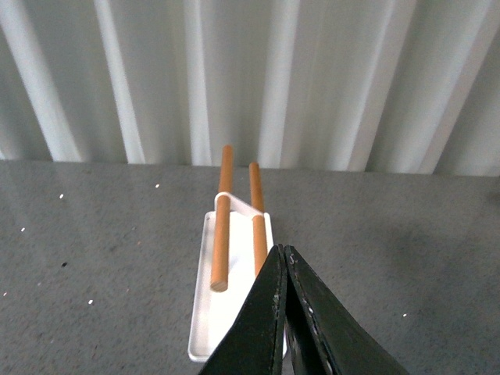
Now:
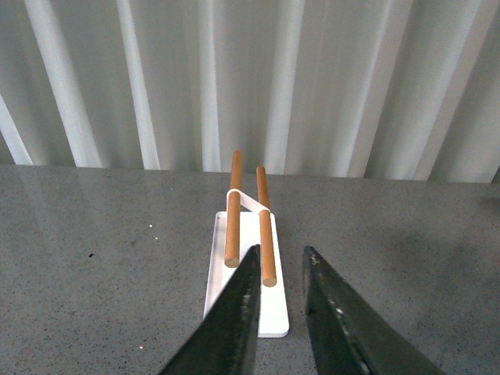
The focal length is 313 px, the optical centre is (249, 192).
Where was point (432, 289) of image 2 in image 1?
[444, 299]
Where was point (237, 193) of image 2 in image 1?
[227, 197]
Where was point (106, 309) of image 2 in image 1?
[78, 330]
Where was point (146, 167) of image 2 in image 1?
[130, 161]
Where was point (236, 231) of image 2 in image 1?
[224, 245]
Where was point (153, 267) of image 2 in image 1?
[134, 278]
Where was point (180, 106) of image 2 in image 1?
[165, 95]
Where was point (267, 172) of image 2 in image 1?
[261, 166]
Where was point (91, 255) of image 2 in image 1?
[64, 265]
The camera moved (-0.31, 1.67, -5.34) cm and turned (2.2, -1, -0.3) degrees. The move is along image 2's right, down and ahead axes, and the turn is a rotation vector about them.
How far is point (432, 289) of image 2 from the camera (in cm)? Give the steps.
Match in image 1: (444, 299)
Lens distortion: small
With the camera's turn undone = (444, 299) rotated by (-2.2, 1, 0.3) degrees = (454, 315)
Parallax in y = 315 - 289 = 26 px
Pixels from centre = 315 - 192 = 123 px
Depth = (focal length * move down - pixels from centre * move ahead) / parallax = (313 * 1.67 - 123 * (-5.34)) / 26 = (522.71 - (-656.82)) / 26 = 1179.53 / 26 = 45.4 cm
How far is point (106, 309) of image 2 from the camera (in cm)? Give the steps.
Match in image 1: (78, 330)
Lens distortion: small
With the camera's turn undone = (78, 330) rotated by (-2.2, 1, 0.3) degrees = (81, 342)
Parallax in y = 342 - 309 = 33 px
Pixels from centre = 342 - 192 = 150 px
Depth = (focal length * move down - pixels from centre * move ahead) / parallax = (313 * 1.67 - 150 * (-5.34)) / 33 = (522.71 - (-801)) / 33 = 1323.71 / 33 = 40.1 cm
